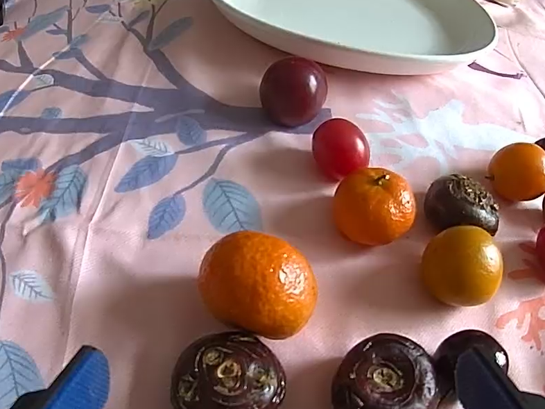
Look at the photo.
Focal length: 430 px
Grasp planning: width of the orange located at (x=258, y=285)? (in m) Approx. 0.043m
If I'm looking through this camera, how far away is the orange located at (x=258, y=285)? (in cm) Approx. 14.0cm
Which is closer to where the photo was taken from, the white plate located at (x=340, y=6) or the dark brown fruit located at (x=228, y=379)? The dark brown fruit
